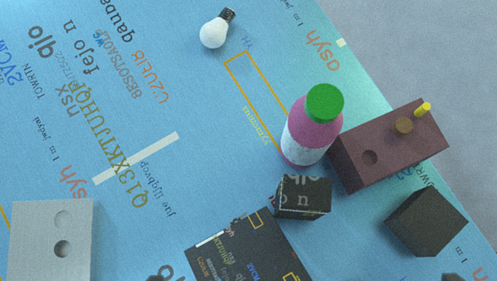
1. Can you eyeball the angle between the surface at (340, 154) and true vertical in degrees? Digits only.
0
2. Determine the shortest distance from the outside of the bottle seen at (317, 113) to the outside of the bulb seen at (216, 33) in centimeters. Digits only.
12.2
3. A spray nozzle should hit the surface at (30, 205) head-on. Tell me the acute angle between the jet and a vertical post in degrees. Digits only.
0
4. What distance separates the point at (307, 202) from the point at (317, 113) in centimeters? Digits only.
8.1
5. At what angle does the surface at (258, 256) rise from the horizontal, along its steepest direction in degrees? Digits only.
24
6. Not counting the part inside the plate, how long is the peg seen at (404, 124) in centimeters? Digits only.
1.2
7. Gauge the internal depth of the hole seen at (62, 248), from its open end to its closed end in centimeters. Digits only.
1.4
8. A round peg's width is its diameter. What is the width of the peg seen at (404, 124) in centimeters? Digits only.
1.6
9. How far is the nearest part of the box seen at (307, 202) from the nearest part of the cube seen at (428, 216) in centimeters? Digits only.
7.3
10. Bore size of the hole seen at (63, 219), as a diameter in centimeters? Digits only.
1.9
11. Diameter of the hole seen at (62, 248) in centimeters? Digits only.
1.7
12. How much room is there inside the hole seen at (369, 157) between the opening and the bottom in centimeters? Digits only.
0.4
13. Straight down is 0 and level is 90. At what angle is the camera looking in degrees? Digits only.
15
